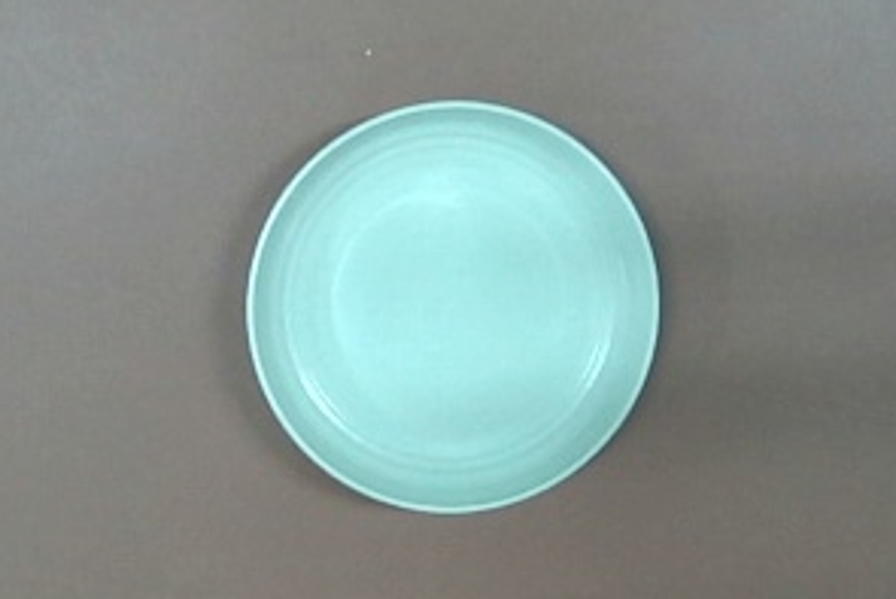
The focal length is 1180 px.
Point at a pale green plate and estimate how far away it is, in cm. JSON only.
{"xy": [454, 287], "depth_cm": 53.6}
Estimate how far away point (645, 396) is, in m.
0.543
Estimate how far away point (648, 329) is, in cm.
52.1
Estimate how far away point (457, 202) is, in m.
0.529
